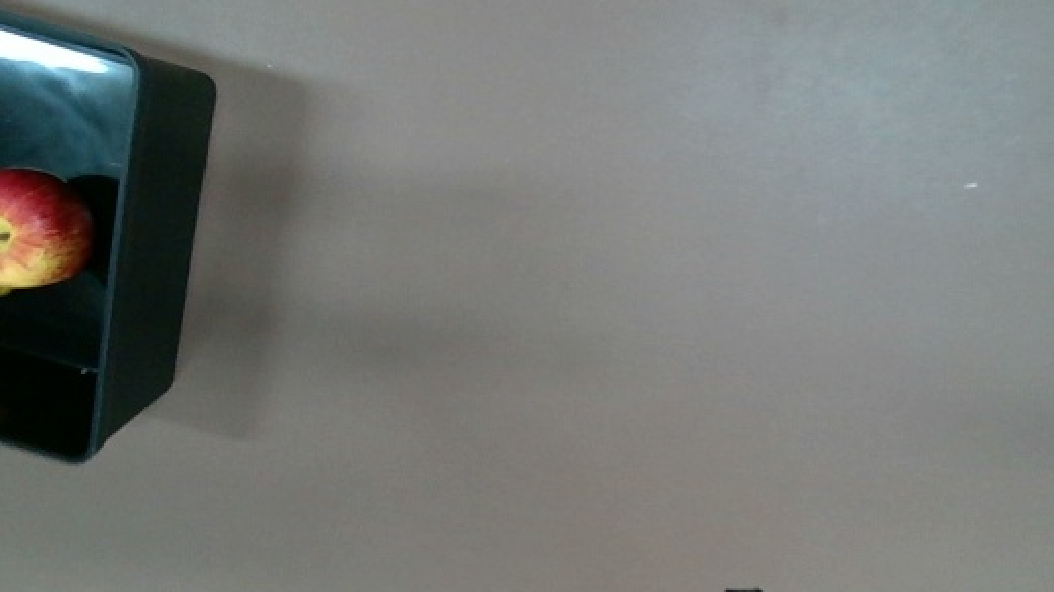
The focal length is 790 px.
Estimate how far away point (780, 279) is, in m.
0.497
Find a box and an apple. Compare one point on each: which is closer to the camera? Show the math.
Box: at (41, 369), depth ≈ 54.4 cm
Apple: at (19, 224), depth ≈ 46.4 cm
Depths: 46.4 < 54.4
Answer: apple
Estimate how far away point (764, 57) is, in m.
0.467
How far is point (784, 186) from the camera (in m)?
0.484
